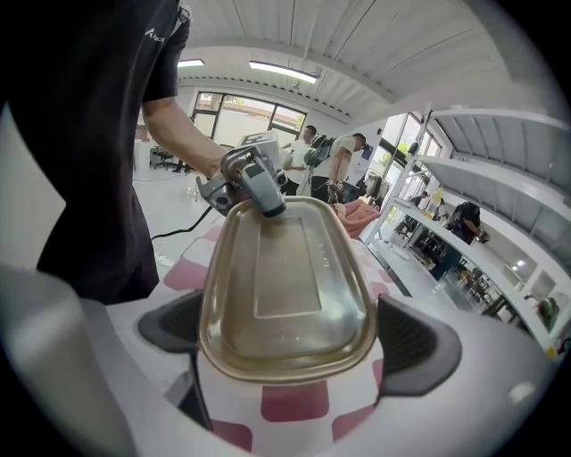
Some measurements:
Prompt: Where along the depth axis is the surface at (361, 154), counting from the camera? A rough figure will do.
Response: I'd estimate 387 cm.

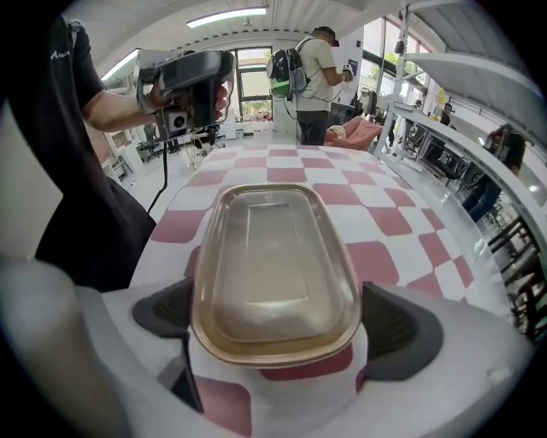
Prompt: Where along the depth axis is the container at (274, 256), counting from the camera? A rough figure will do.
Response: I'd estimate 12 cm.

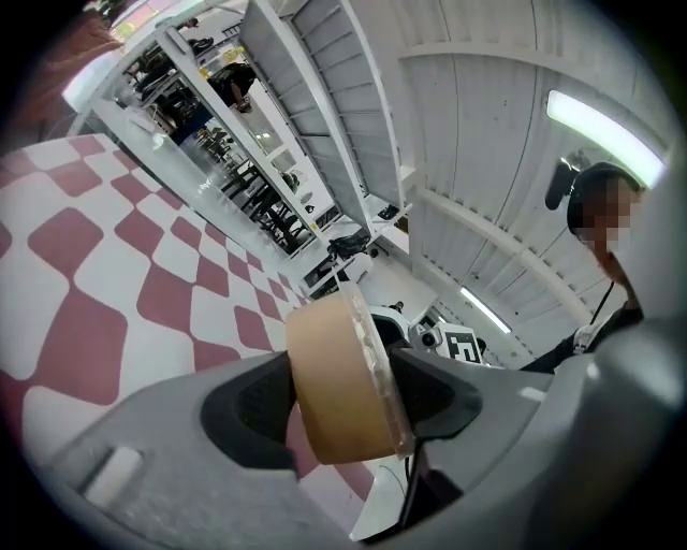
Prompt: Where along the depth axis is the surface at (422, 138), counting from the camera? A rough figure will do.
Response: I'd estimate 174 cm.

